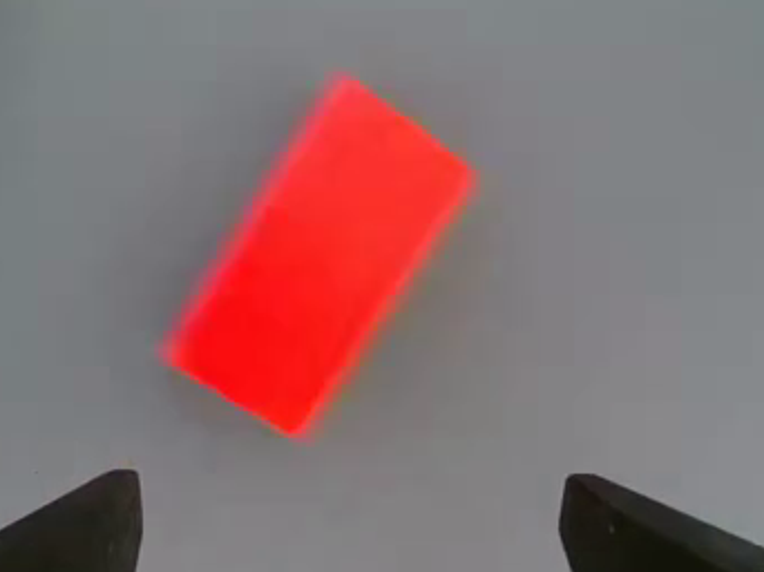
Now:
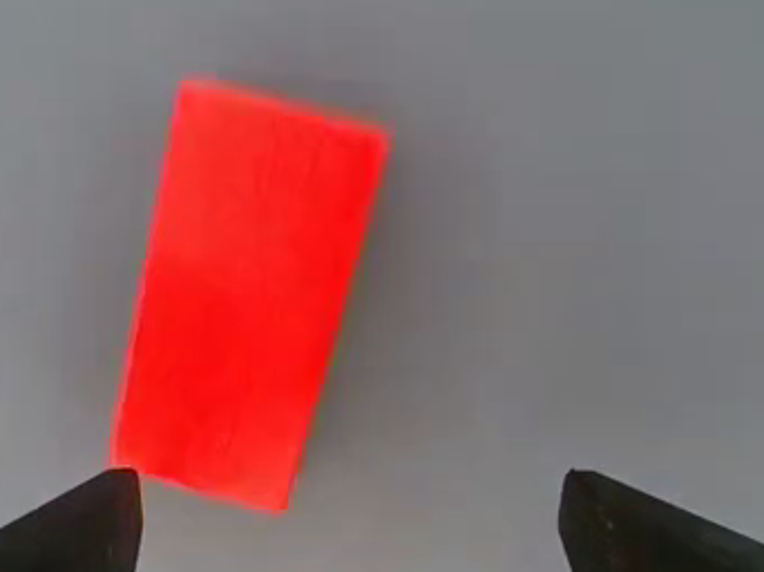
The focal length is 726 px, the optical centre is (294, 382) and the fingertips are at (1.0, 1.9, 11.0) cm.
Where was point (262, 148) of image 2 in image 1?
[374, 150]
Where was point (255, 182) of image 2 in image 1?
[360, 176]
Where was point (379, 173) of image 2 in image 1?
[459, 193]
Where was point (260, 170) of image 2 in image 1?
[367, 167]
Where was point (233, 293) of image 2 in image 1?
[311, 259]
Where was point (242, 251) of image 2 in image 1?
[330, 230]
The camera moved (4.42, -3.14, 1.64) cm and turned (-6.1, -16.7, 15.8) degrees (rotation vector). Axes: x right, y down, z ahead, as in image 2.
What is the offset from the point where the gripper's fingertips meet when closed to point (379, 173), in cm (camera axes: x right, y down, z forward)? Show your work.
Match in image 1: (459, 193)
Lens distortion: small
Without the rotation = (459, 193) rotated by (6.1, 16.7, -15.8) degrees = (632, 6)
Disparity in x = 632 - 379 = 253 px
Pixels from centre = 632 - 294 = 338 px
Depth = (focal length * move right - pixels from centre * move ahead) / disparity = (726 * 4.42 - 338 * 1.64) / 253 = (3208.92 - 554.32) / 253 = 2654.6 / 253 = 10.5 cm
Right of the camera = (x - centre x) * depth / focal length = (379 - 294) * 10.5 / 726 = 1.2 cm
Down from the camera = (y - centre y) * depth / focal length = (173 - 382) * 10.5 / 726 = -3.0 cm
From the fingertips = (right, down, depth) - fingertips = (1.2, -3.0, 10.5) - (1.0, 1.9, 11.0) = (0.2, -4.9, -0.5) cm
Between the fingers? no
